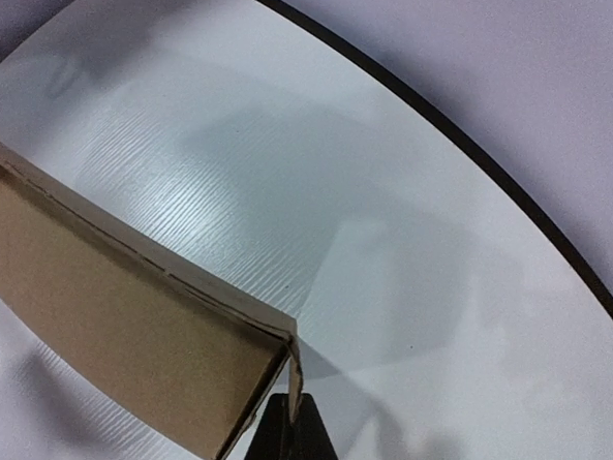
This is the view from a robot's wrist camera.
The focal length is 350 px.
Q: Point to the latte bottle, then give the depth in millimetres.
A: No latte bottle in view
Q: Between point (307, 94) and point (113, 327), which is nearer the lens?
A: Point (113, 327)
